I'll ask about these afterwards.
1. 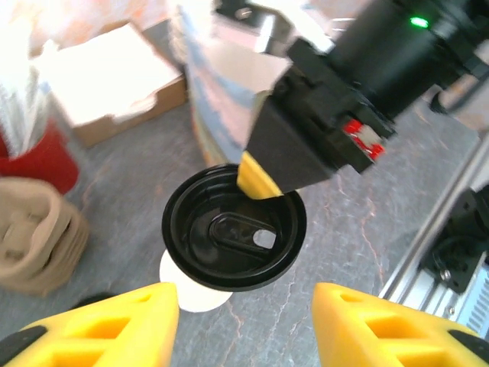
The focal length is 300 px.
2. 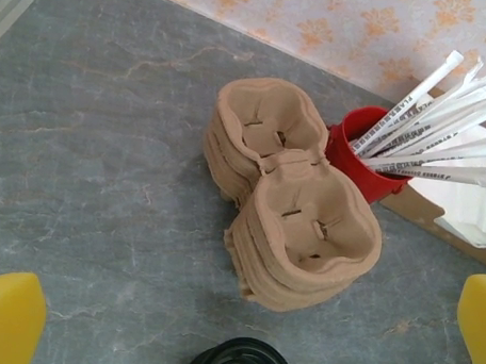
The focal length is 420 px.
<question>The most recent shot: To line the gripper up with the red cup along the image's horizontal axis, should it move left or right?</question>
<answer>Right</answer>
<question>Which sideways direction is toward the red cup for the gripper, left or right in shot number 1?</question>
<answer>Left</answer>
